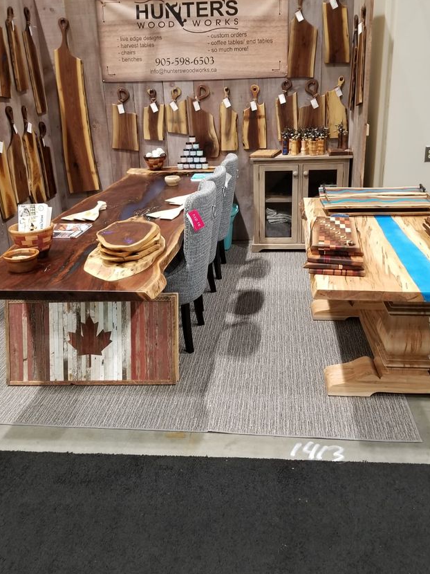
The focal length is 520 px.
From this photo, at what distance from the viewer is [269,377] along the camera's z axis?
2.50m

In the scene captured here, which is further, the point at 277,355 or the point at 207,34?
the point at 207,34

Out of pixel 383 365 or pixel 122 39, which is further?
pixel 122 39

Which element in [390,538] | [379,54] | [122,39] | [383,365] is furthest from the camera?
[122,39]

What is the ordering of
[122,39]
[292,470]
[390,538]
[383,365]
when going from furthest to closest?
1. [122,39]
2. [383,365]
3. [292,470]
4. [390,538]

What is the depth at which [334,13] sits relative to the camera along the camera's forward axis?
3.86 metres

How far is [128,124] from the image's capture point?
4328 mm

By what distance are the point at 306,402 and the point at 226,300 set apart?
3.94 ft

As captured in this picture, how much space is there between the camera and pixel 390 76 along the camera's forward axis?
10.9 ft

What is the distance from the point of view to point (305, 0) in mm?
3878

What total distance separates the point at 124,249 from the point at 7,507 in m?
0.99

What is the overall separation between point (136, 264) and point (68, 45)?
3005 mm

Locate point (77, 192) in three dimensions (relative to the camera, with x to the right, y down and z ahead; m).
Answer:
(-1.23, -0.84, 4.59)

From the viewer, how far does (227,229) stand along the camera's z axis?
11.9 feet

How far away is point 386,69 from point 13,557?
3310 millimetres

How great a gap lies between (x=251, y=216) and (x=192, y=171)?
2.58ft

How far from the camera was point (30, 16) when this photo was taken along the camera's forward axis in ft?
13.0

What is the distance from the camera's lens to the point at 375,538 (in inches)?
64.5

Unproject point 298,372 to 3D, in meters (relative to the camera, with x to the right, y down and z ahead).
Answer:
(0.41, 0.41, 2.54)

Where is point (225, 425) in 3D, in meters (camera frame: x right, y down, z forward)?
(0.04, 0.57, 2.18)

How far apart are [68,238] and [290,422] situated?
4.24ft

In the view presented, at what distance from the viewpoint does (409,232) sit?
226 centimetres

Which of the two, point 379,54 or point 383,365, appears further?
point 379,54
